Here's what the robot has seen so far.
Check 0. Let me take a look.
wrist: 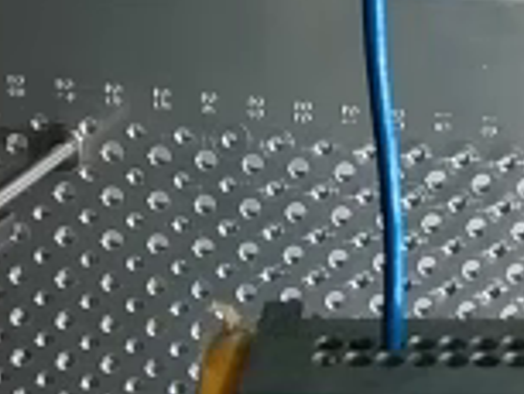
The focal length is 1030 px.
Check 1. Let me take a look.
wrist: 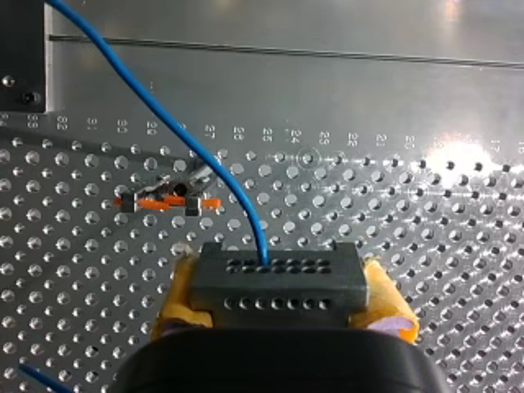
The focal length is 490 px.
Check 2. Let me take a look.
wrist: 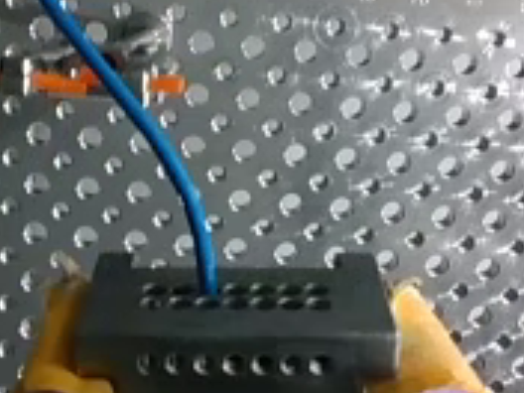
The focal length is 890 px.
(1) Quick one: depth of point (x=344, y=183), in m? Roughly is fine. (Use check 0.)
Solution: 0.45
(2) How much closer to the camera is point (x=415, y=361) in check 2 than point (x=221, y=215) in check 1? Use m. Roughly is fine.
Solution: 0.23
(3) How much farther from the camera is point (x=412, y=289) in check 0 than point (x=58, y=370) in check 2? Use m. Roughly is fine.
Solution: 0.34
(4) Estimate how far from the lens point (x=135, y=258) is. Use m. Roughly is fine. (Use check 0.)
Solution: 0.47
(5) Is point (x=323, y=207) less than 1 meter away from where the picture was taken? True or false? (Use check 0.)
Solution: true
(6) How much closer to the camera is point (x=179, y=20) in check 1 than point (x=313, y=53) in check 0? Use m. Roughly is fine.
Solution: 0.10
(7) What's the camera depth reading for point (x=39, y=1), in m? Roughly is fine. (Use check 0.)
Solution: 0.44
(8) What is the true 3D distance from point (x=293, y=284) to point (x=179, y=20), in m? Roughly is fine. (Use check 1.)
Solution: 0.26
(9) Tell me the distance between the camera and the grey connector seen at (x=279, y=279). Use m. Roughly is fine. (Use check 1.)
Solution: 0.12
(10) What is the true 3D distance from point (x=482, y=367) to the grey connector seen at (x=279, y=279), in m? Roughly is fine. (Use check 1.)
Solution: 0.32
